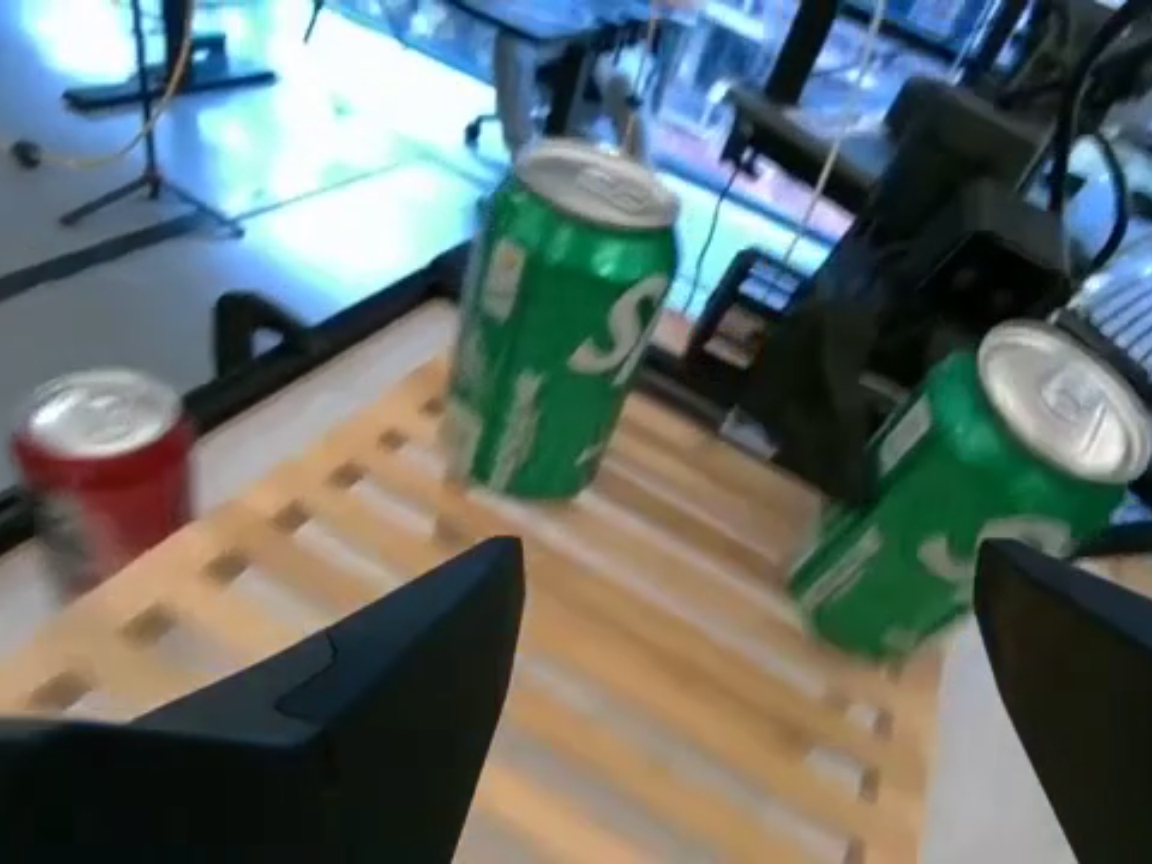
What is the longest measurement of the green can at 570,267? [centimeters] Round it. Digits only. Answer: 12
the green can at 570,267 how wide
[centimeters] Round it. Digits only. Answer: 6
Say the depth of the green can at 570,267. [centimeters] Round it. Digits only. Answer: 23
